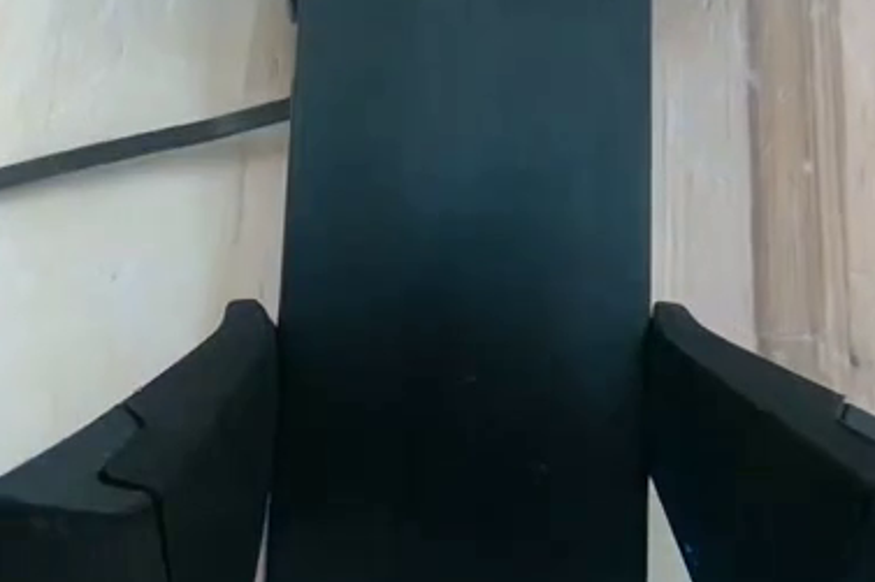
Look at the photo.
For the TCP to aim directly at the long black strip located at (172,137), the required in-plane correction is 5.9 centimetres left and 1.5 centimetres up.
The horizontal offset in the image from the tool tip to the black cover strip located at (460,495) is 0.3 centimetres left.
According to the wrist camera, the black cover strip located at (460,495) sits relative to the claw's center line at 0.6 centimetres down.
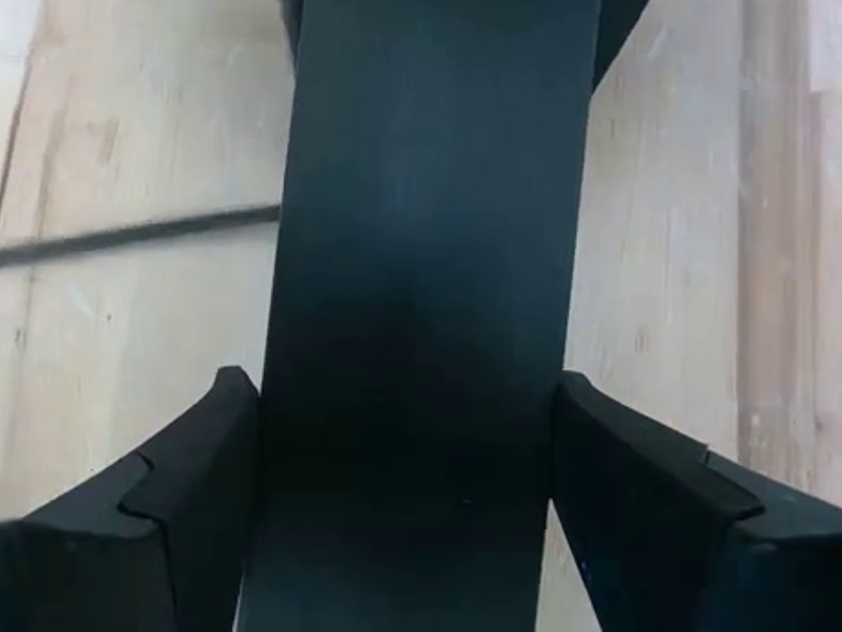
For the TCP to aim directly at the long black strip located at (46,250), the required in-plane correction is 9.3 centimetres left and 1.4 centimetres up.
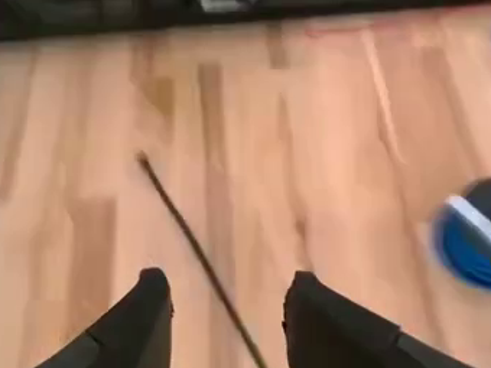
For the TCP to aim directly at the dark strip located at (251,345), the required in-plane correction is 3.3 centimetres right and 13.2 centimetres down.
